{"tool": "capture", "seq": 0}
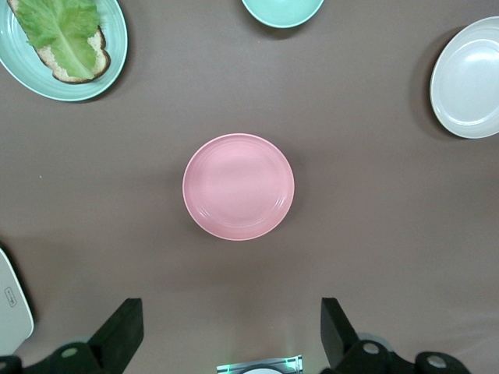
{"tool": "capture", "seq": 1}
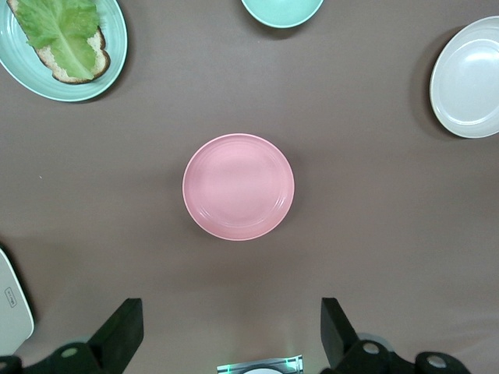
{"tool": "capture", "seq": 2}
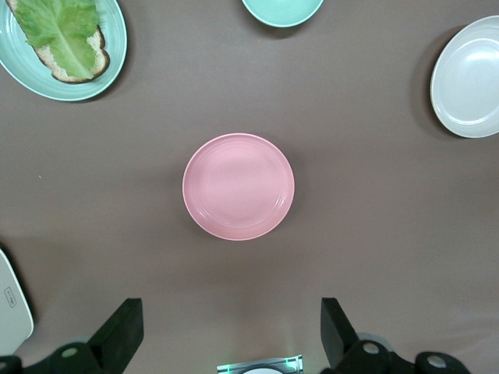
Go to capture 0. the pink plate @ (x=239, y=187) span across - 0.198 m
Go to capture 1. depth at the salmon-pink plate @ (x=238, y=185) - 0.557 m
